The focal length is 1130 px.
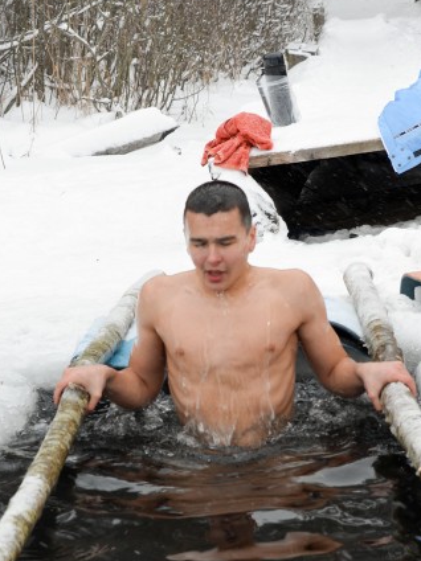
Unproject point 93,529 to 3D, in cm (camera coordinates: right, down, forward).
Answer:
(-35, 73, 329)

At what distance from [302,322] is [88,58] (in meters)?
7.94

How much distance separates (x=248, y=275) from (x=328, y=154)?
141 inches

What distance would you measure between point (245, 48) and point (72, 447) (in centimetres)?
1759

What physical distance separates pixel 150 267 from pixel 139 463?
2.81 m

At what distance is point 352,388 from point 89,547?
1.23 m

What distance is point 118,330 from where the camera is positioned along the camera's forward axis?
4.69m

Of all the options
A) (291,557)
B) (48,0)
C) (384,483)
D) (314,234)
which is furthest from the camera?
(48,0)

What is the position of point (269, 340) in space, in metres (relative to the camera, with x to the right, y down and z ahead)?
(0.21, 0.21, 3.93)

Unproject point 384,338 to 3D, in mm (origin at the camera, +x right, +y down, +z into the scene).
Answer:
(658, 218, 4268)

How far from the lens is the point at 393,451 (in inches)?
151

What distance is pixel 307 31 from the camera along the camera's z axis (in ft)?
95.9

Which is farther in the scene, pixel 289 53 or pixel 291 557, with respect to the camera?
pixel 289 53

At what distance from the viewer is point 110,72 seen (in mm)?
11936

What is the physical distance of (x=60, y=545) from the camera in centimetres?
318

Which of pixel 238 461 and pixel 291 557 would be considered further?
pixel 238 461

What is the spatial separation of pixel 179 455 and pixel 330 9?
34.9 m

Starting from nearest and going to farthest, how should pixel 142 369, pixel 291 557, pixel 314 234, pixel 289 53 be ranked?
pixel 291 557 → pixel 142 369 → pixel 314 234 → pixel 289 53

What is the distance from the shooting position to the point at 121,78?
11923 millimetres

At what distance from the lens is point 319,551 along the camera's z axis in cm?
300

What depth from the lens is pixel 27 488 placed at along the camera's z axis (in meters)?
3.05

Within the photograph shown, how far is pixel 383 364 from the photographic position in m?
3.79
